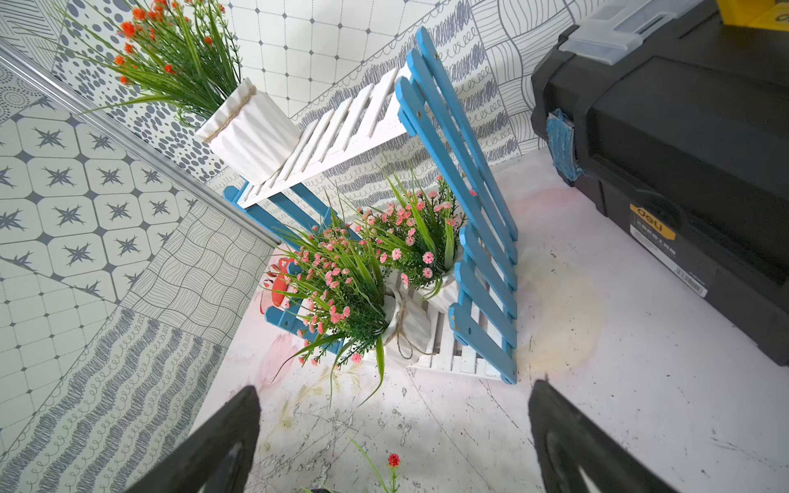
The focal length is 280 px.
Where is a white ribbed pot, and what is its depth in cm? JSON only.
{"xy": [256, 141], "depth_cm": 30.5}
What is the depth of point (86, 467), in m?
0.550
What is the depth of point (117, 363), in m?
0.604
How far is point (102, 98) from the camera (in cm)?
63.2
